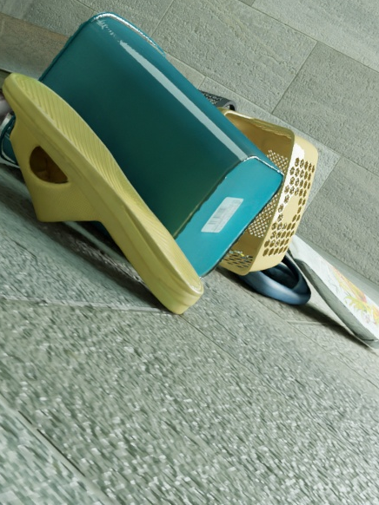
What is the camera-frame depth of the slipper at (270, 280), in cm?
111.0
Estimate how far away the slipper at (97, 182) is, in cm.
70.0
